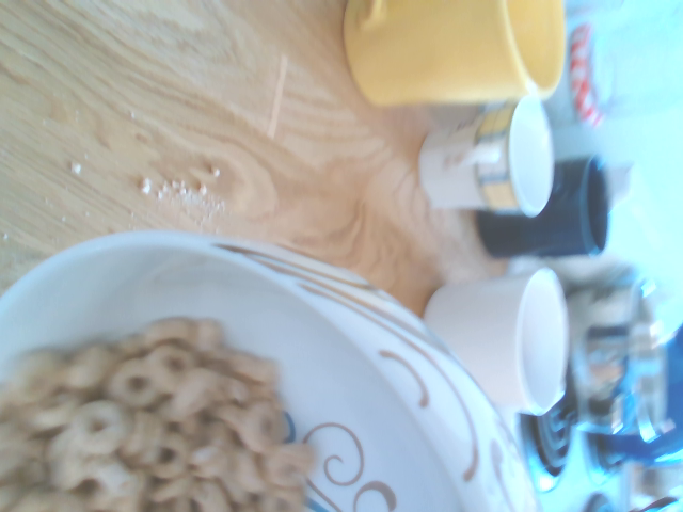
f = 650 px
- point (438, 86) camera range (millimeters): 395
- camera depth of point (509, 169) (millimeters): 435
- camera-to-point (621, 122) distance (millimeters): 558
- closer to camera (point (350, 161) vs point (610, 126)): point (350, 161)
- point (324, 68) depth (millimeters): 396
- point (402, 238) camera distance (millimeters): 466
